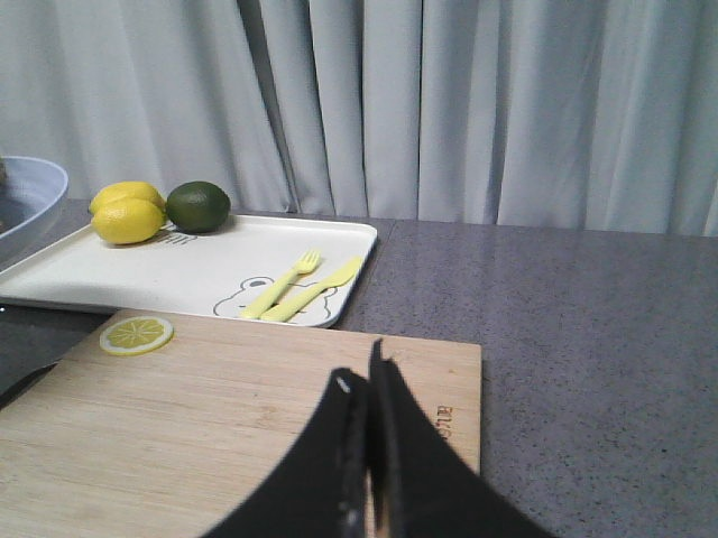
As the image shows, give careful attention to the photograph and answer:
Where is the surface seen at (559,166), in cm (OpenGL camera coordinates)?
(26.2, 11.5, -71.4)

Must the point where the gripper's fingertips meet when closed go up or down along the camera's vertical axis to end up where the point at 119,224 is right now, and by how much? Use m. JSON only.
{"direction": "up", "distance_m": 0.070}

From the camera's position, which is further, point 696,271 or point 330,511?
point 696,271

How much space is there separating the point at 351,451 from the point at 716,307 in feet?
1.904

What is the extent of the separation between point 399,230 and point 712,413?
42.1 cm

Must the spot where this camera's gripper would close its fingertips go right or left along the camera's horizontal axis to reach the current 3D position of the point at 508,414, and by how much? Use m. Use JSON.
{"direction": "right", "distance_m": 0.107}

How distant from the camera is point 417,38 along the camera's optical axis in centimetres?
67.8

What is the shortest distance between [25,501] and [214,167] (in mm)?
564

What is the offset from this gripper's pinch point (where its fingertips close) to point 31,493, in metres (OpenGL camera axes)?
(-0.189, -0.105, -0.204)

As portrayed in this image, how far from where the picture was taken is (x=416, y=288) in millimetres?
583

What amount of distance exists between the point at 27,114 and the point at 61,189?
1.729ft

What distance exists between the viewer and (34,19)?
0.785 meters

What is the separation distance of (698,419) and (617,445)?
0.238ft

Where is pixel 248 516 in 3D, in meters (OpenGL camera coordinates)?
(-0.013, -0.031, -0.066)

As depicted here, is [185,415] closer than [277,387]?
Yes

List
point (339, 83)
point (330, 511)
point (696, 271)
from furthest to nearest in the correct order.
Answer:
point (339, 83), point (696, 271), point (330, 511)

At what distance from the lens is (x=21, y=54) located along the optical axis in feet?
2.651

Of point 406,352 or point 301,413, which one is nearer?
point 301,413

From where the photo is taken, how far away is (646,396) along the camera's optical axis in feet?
1.372

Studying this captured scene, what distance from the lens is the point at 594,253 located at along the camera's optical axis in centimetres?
66.3

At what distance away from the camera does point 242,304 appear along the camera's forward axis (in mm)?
547

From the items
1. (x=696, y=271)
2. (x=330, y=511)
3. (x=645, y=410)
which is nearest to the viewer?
(x=330, y=511)

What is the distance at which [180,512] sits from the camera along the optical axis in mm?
306

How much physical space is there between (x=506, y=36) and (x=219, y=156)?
1.377ft

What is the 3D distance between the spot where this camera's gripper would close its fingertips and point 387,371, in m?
0.013

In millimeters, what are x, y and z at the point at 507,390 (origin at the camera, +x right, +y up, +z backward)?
(117, -103, -425)

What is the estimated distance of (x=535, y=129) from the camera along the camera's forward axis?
2.261ft
